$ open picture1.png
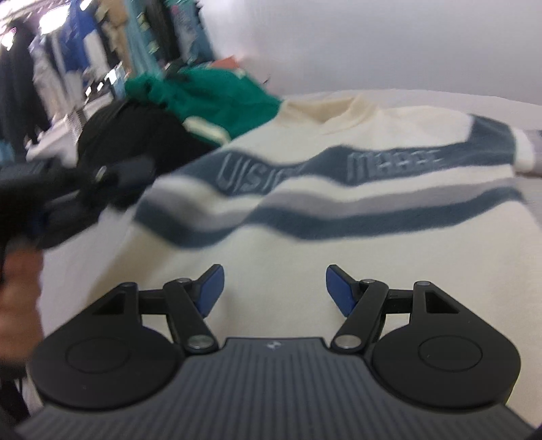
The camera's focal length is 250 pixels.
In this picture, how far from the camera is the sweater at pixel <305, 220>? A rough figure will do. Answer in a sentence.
From the lens, the sweater at pixel <305, 220> is about 23cm away.
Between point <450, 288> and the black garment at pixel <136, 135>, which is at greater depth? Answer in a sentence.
Ranking point <450, 288> and the black garment at pixel <136, 135> by depth, the farther comes out as the black garment at pixel <136, 135>.
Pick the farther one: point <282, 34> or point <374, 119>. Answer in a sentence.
Comparing point <282, 34> with point <374, 119>, the object at greater depth is point <282, 34>.
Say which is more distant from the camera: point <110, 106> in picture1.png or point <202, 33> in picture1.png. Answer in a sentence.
Checking point <110, 106> in picture1.png against point <202, 33> in picture1.png, the farther from the camera turns out to be point <202, 33> in picture1.png.
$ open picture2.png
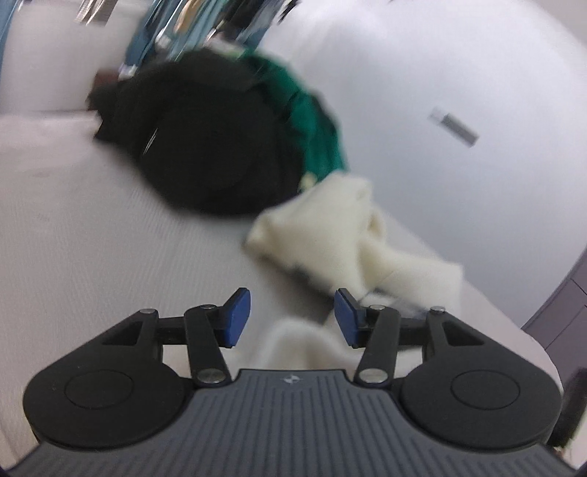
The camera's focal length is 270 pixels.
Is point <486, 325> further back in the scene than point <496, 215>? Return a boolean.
False
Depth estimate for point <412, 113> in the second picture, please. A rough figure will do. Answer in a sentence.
Relative to the camera, point <412, 113> in the second picture sits at a depth of 152cm.
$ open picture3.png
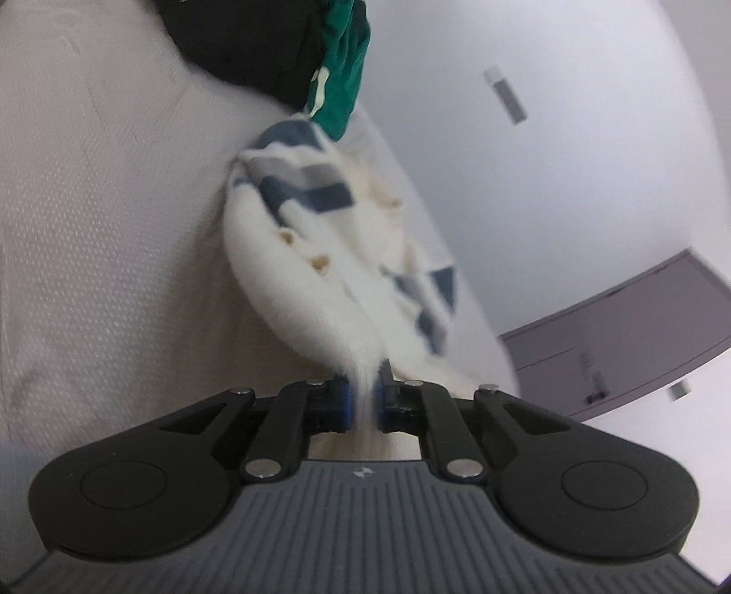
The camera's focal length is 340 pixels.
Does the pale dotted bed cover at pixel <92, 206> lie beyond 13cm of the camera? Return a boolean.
True
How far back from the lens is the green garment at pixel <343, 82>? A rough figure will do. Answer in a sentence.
From the lens, the green garment at pixel <343, 82> is about 61cm away.
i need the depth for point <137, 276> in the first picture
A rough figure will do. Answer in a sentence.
The estimated depth of point <137, 276> in the first picture from the camera is 22cm.
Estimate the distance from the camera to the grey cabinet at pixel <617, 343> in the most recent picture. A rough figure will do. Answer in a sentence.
The depth of the grey cabinet at pixel <617, 343> in the most recent picture is 153cm.
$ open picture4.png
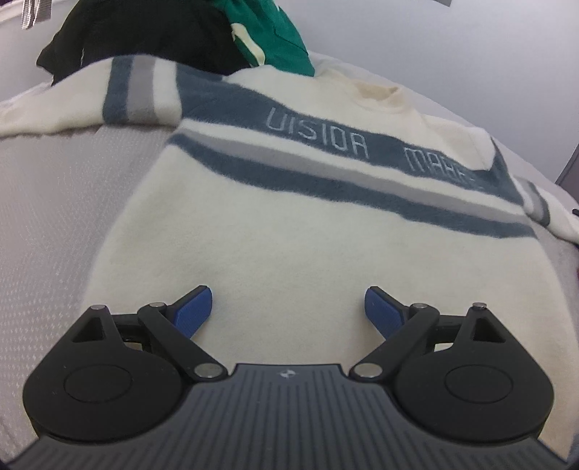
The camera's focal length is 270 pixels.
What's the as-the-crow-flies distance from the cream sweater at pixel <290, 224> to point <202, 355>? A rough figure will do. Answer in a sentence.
Going straight from the cream sweater at pixel <290, 224> to point <202, 355> covers 14cm.
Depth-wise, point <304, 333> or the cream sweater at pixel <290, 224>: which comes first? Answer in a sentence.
Of the two, point <304, 333> and the cream sweater at pixel <290, 224>, the one nearest the camera is point <304, 333>.
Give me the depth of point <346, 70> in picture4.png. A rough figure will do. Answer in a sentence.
The distance from the camera to point <346, 70> in picture4.png comes out to 67cm.
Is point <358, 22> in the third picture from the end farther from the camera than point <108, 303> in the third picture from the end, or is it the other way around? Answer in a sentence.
Of point <358, 22> in the third picture from the end and point <108, 303> in the third picture from the end, the one sitting further away is point <358, 22> in the third picture from the end.
